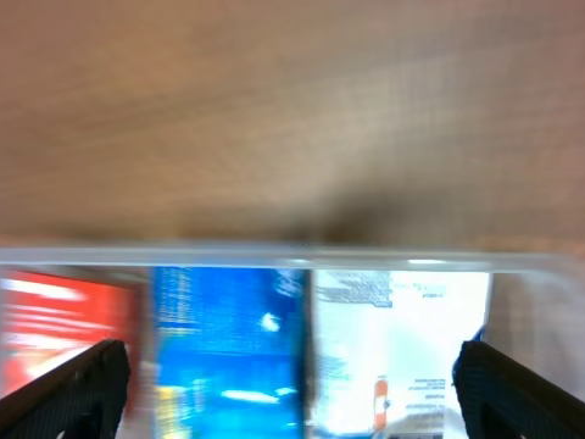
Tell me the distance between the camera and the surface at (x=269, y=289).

Around 20.5 cm

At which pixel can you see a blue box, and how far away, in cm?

(x=227, y=348), 21.0 cm

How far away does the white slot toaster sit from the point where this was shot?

No white slot toaster visible

